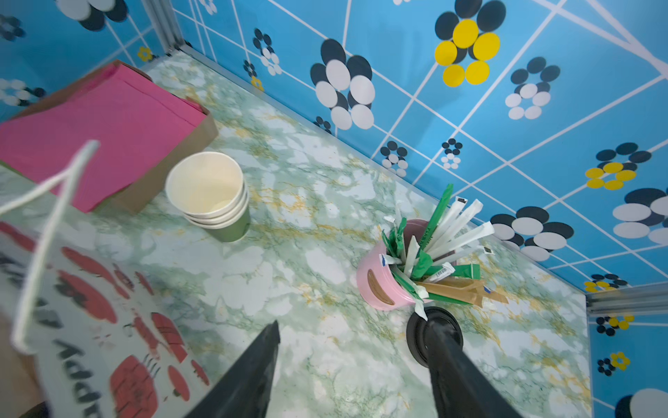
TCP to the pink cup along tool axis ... 18.3 centimeters
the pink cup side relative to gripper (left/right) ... Right
